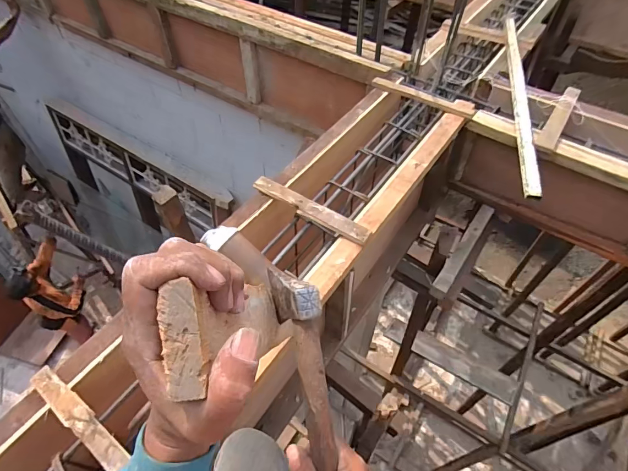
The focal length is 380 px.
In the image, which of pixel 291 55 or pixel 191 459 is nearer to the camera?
pixel 191 459

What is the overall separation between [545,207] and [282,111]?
1.11 metres

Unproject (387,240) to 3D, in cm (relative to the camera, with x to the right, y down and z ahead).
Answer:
(24.6, 1.6, 128.5)

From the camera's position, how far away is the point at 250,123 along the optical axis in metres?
2.04

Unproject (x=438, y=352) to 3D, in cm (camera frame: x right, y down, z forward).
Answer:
(70.8, 66.7, 217.0)

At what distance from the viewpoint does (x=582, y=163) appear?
1.10 metres

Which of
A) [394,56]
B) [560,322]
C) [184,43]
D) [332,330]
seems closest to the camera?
[332,330]

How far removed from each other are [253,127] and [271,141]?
0.13m

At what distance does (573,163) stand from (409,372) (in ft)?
4.74

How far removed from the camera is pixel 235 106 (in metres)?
2.00

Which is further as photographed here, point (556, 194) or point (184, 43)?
point (184, 43)

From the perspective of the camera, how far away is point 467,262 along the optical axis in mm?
1294

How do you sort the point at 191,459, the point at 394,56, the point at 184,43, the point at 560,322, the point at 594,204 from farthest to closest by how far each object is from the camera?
the point at 560,322
the point at 184,43
the point at 394,56
the point at 594,204
the point at 191,459

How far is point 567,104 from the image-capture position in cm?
122.5

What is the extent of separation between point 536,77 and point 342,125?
1838 millimetres

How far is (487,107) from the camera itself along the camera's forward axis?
1.33m

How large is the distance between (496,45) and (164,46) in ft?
5.09

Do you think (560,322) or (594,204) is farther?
(560,322)

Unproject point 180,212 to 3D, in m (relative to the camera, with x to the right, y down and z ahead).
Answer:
(-0.337, -0.059, 0.964)

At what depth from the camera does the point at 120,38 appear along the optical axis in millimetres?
2148

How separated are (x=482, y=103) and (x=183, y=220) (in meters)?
1.09

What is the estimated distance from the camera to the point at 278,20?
1639 mm

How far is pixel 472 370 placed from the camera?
6.867 feet
